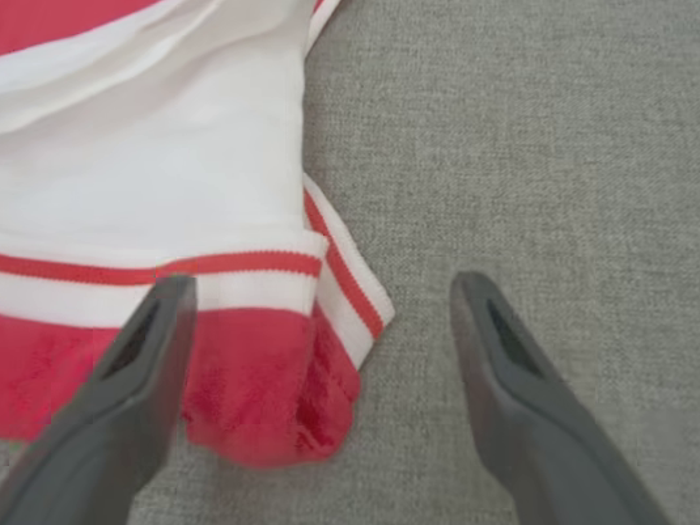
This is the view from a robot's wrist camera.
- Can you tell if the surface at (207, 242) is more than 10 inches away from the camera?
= No
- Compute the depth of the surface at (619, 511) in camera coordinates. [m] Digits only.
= 0.069
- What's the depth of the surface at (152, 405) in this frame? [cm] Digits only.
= 8.4
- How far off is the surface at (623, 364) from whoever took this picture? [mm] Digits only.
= 130
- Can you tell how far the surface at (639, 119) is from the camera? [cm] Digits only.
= 16.2
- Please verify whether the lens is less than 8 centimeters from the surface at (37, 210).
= No
